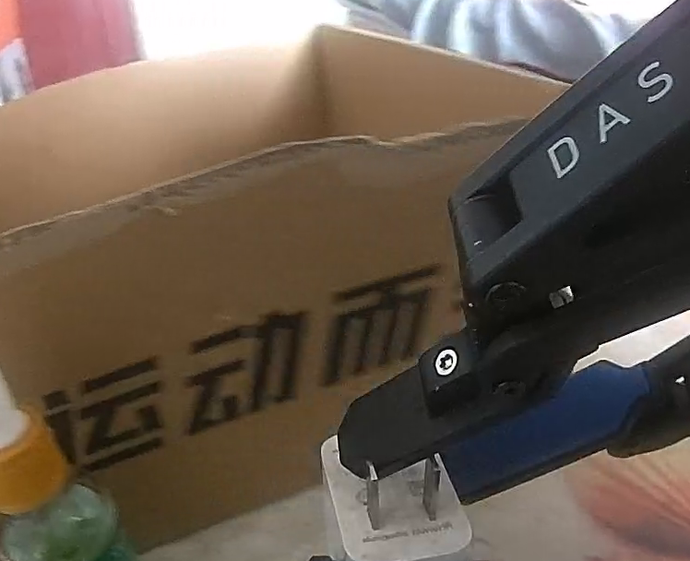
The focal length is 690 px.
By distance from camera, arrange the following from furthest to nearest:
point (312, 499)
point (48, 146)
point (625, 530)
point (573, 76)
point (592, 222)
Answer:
point (573, 76)
point (48, 146)
point (312, 499)
point (625, 530)
point (592, 222)

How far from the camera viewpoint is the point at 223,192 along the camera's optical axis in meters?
0.156

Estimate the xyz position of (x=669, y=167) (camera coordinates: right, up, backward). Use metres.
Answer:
(0.037, 0.014, -0.073)

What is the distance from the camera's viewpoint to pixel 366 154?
16.6 centimetres

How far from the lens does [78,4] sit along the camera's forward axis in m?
1.777

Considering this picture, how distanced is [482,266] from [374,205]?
8.7 cm

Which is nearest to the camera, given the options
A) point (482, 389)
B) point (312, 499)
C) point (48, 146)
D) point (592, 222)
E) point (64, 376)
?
point (592, 222)

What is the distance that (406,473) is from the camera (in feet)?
0.457

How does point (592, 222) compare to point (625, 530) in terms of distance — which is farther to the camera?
point (625, 530)

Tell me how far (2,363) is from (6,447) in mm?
29

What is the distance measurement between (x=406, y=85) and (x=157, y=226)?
163 millimetres

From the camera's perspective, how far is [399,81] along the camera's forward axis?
0.945 ft

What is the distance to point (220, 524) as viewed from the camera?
0.670ft

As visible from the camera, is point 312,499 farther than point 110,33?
No

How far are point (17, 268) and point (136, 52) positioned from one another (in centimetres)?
196.1

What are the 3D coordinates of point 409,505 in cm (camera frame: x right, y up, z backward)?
(1.3, -4.4, -13.2)

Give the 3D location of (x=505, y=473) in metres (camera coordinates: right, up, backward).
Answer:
(0.036, -0.043, -0.149)

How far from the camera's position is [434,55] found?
0.254 meters

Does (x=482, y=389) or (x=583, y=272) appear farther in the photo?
(x=482, y=389)

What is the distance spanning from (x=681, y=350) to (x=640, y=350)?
12.8 cm

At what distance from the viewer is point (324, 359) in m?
0.190

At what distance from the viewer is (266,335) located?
17.9 cm

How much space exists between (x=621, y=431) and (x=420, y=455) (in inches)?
1.83
